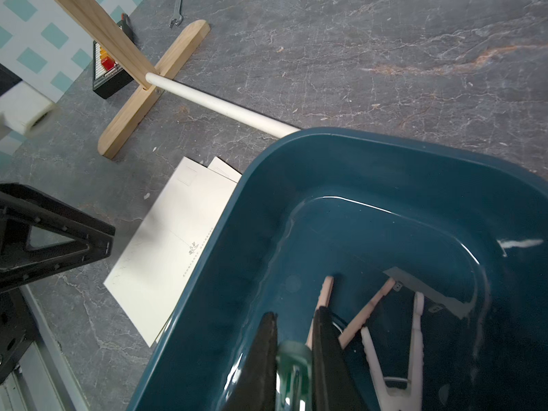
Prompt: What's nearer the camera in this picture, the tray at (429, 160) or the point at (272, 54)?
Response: the tray at (429, 160)

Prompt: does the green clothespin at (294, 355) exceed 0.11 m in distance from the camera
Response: no

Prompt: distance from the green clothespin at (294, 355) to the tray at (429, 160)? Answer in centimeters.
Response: 11.1 cm

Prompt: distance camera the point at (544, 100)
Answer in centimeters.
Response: 15.3 cm

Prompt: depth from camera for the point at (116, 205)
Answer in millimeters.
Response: 285 mm

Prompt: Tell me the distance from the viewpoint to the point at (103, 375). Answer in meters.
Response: 0.215 m

